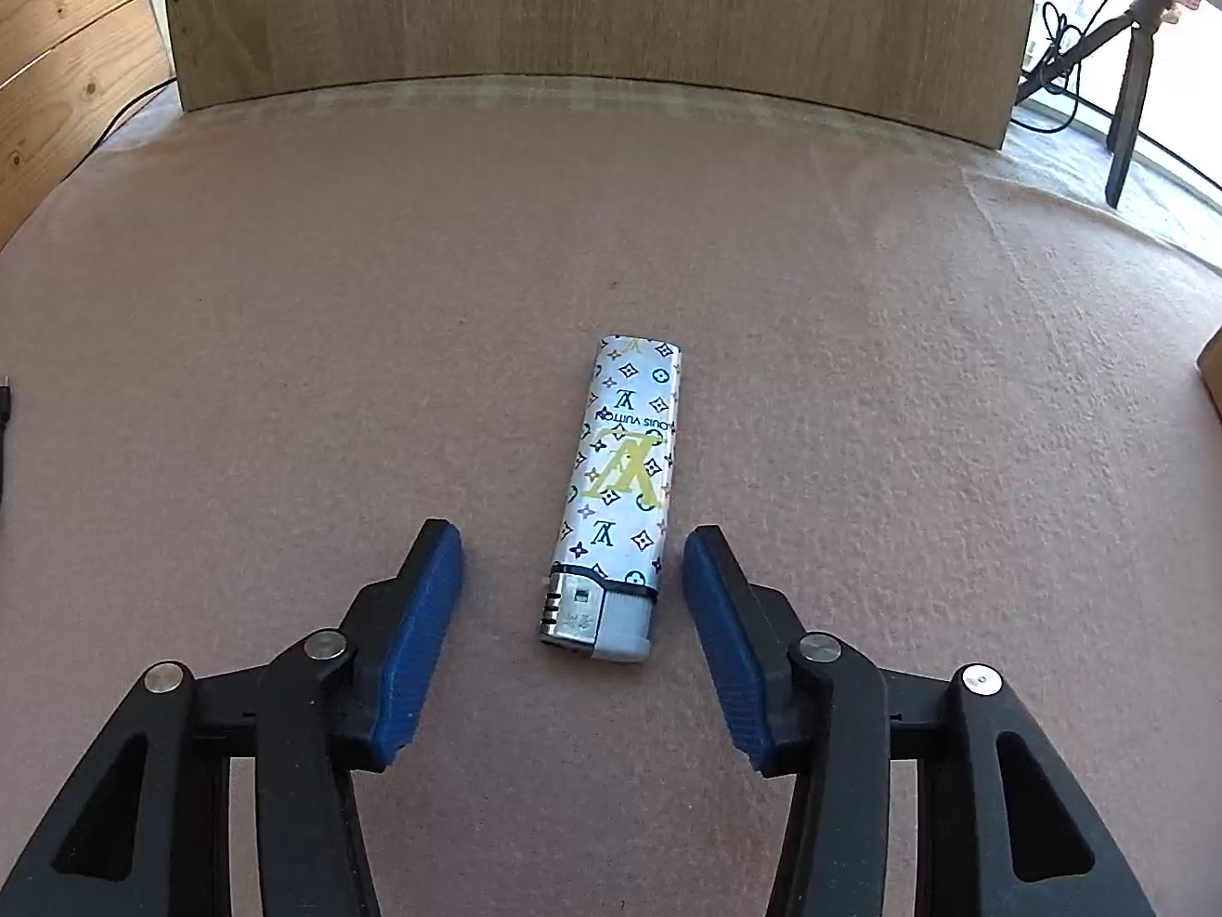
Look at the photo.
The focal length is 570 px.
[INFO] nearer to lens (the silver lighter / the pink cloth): The silver lighter
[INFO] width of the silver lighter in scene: 1 inch
